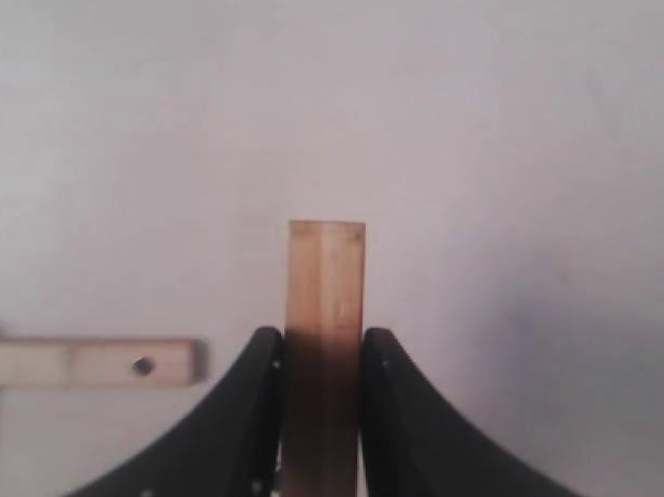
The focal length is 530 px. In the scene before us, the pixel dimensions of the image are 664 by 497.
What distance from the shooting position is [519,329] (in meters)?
0.210

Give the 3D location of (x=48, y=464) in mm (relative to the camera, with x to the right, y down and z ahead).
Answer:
(-106, 81, 202)

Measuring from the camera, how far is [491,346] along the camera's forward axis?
210 mm

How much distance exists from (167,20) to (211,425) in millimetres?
168

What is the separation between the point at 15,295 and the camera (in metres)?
0.199

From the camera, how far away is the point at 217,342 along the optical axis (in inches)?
8.05

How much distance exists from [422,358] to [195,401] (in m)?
0.089

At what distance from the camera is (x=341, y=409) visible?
0.273 ft

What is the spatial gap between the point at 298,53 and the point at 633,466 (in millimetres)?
210

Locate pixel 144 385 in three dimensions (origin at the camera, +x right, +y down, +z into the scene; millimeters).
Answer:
(-71, 51, 202)

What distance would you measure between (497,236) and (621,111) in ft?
0.222

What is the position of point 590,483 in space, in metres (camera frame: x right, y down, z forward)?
(0.103, 0.094, 0.217)

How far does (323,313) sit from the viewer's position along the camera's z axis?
0.340 ft

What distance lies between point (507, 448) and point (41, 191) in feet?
0.672

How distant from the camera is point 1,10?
0.628 ft

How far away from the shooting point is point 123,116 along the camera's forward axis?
0.197m

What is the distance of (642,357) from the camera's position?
0.214m

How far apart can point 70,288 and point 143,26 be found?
0.102 meters

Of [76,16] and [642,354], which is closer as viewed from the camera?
[76,16]
